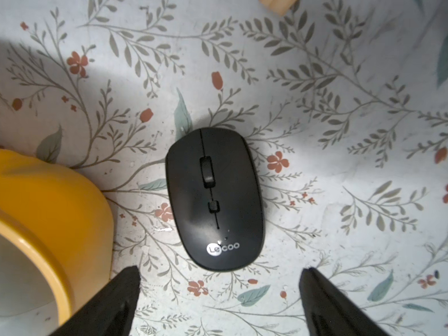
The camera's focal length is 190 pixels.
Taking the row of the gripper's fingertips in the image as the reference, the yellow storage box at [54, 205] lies above it.
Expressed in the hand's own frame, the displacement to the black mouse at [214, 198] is 6 millimeters to the left, 15 millimeters up and 41 millimeters forward.
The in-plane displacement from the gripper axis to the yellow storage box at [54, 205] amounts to 93 millimeters to the left and 24 millimeters up.
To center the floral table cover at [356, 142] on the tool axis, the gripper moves 91 millimeters to the right and 43 millimeters up.
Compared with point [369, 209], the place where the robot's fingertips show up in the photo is lower.
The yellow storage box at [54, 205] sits 98 millimeters from the gripper's fingertips.
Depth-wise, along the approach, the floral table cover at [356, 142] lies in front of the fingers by 64 millimeters.
